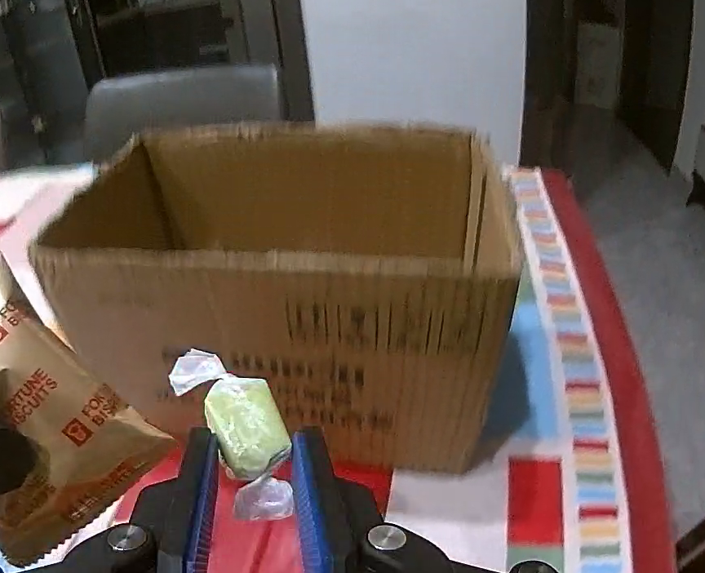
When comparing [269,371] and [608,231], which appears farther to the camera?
[608,231]

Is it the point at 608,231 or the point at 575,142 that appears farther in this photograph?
the point at 575,142

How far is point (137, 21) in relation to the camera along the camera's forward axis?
116.48 inches

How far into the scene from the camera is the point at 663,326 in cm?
141.4

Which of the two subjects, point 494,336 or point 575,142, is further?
point 575,142

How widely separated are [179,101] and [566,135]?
2523 millimetres

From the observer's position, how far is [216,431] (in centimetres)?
11.7

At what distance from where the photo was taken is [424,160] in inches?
12.22

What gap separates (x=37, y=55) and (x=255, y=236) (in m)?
1.688

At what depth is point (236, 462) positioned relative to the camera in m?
0.112

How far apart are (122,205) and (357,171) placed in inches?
6.12

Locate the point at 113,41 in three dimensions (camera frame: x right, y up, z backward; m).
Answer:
(-1.532, 1.693, -2.827)

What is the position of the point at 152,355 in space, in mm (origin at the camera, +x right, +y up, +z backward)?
(-102, -35, -242)

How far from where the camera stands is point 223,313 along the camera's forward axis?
0.703 ft

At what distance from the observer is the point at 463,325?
0.658 ft

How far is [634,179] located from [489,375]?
2494 mm

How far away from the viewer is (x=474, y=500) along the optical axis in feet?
0.878
